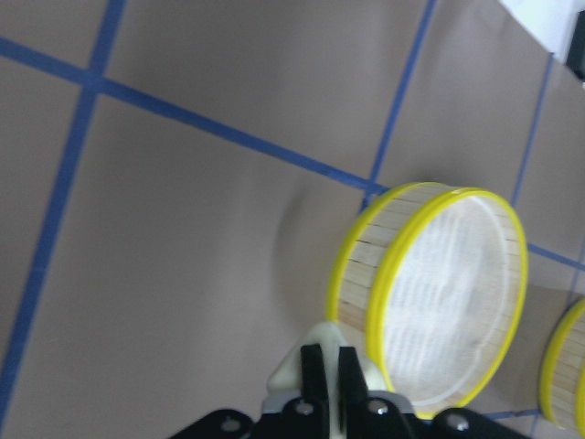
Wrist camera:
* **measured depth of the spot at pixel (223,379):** 33.7 cm
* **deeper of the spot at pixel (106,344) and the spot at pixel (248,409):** the spot at pixel (248,409)
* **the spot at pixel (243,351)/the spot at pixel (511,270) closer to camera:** the spot at pixel (243,351)
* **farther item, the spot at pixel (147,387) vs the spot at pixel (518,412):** the spot at pixel (518,412)
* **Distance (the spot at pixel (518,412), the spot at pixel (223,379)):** 51.3 cm
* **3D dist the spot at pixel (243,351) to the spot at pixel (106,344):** 10.7 cm
